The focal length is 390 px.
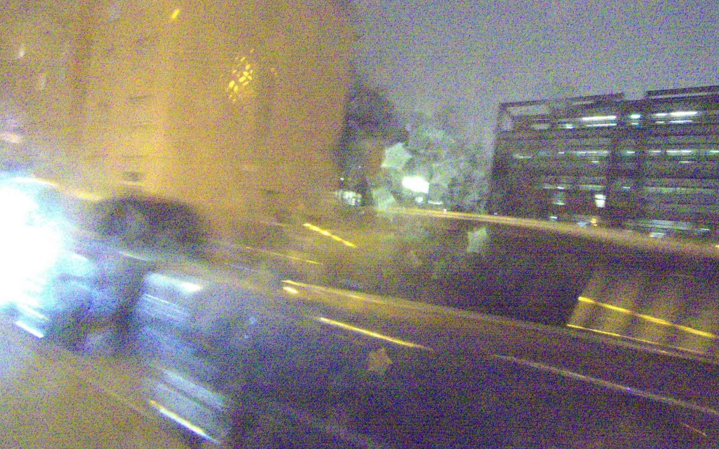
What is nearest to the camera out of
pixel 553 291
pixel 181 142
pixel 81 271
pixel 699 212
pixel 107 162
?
pixel 553 291

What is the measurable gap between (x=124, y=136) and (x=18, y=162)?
9.28 metres

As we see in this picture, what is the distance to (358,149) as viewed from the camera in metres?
27.1

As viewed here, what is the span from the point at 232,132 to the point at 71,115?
11368 mm

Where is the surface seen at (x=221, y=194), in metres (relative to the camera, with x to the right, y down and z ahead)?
(-7.00, -1.45, 20.15)

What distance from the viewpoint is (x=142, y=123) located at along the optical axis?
19.1 metres

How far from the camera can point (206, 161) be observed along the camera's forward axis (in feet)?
63.2

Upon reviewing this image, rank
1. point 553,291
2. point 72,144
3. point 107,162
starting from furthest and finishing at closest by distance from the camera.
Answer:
1. point 72,144
2. point 107,162
3. point 553,291

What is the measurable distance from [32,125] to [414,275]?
13519 millimetres

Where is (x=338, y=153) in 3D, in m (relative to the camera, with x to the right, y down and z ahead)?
(-1.46, -4.75, 27.41)

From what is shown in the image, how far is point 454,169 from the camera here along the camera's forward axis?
39.3 metres

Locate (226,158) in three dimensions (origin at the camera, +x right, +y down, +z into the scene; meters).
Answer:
(-6.76, -3.22, 20.17)

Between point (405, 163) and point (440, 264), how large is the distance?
2973 centimetres

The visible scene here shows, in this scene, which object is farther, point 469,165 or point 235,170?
point 469,165

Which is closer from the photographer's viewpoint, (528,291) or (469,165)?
(528,291)

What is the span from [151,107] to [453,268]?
67.4 feet

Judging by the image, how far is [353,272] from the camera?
2.15m

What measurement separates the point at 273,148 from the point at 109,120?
8.37 meters

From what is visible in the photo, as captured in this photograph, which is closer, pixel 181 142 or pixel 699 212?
pixel 181 142

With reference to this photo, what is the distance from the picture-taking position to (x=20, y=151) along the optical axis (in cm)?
1110

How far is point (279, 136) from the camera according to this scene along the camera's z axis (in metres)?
23.0

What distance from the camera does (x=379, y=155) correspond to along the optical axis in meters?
29.6

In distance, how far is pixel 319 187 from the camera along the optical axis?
26095 mm
